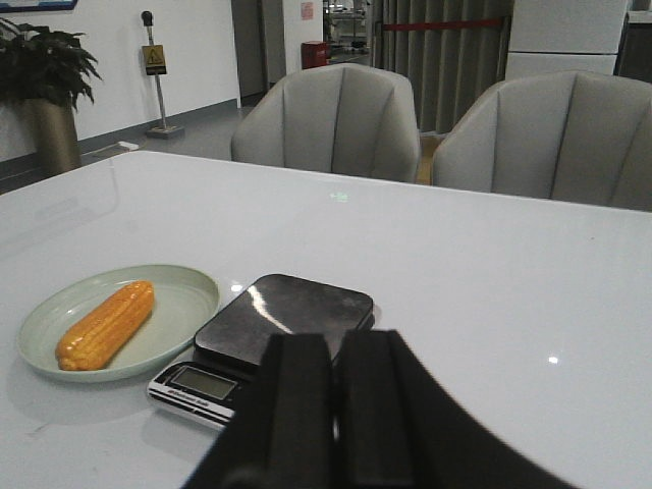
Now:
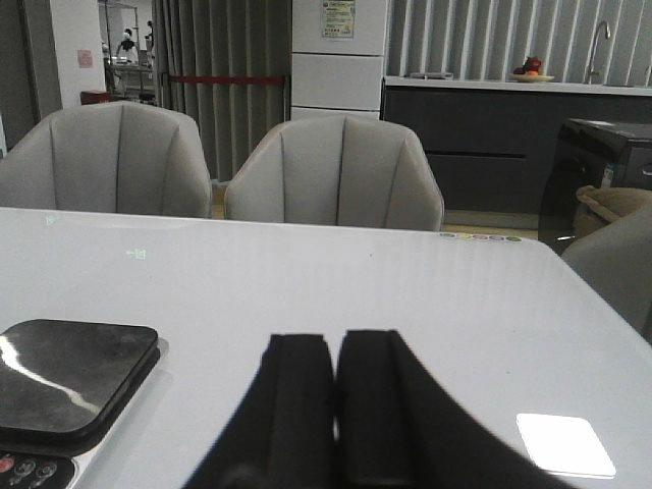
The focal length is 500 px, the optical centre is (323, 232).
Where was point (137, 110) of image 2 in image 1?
[355, 72]
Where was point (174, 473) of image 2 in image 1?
hidden
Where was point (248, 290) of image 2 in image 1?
[453, 264]
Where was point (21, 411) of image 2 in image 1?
hidden
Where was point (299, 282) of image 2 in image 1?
[506, 262]
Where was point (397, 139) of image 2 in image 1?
[640, 100]
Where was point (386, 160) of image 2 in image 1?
[623, 125]
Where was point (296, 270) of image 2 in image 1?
[505, 248]
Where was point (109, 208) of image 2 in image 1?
[326, 164]
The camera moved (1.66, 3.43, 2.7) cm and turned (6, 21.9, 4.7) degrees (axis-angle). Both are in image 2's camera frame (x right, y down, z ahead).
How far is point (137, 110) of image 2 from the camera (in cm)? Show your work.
Same point in image 1: (355, 72)
Lens distortion: small
With the camera's turn undone = (355, 72) rotated by (-6, -21.9, -4.7) degrees = (148, 127)
Shift in y = 127 - 110 = 17 px
Pixels from centre = 127 - 232 = -105 px
Depth = (focal length · move down - pixels from centre · move ahead) / shift = (500 · 3.43 - (-105) · 2.7) / 17 = (1715 - (-283.5)) / 17 = 1998.5 / 17 = 117.6 cm
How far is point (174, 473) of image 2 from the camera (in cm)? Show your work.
Same point in image 1: hidden, so can't triangulate
Estimated depth ≈ 35.6 cm
